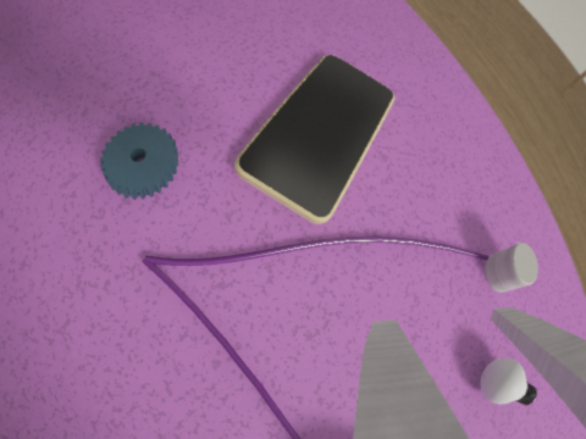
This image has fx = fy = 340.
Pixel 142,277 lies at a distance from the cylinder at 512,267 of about 9.7 inches.
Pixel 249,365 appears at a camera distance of 6.8 inches.
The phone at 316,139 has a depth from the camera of 8.9 inches.
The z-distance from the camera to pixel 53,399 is 5.4 inches.
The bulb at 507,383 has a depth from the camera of 6.8 inches.
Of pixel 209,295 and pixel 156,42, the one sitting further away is pixel 156,42.
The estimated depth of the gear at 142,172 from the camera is 7.3 inches.
